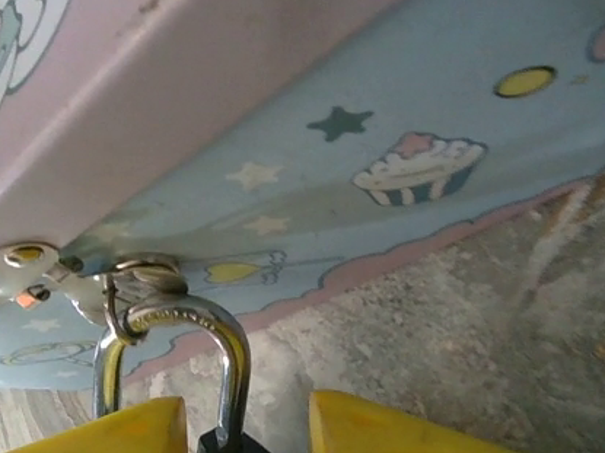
<question>After exchanging the two side halves of this picture, would the left half contain the hasp at (x=15, y=274)?</question>
<answer>no</answer>
<question>Would rotating the camera to the left push the hasp at (x=15, y=274) further from the centre of view?</question>
<answer>no</answer>
